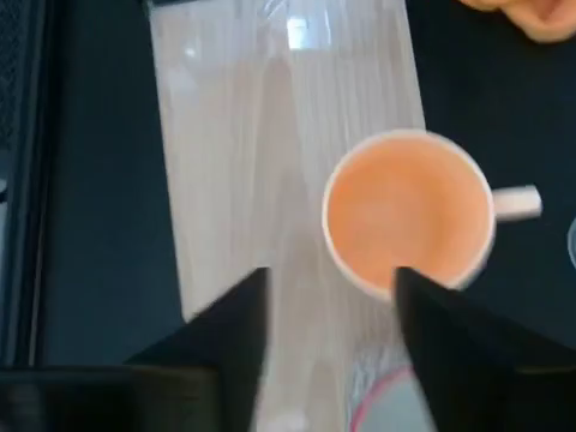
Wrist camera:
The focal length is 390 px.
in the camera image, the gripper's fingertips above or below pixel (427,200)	below
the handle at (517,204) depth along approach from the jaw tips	8.0 inches
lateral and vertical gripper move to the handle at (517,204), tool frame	6.6 inches to the right; 1.6 inches down
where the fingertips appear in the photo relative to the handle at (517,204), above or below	below
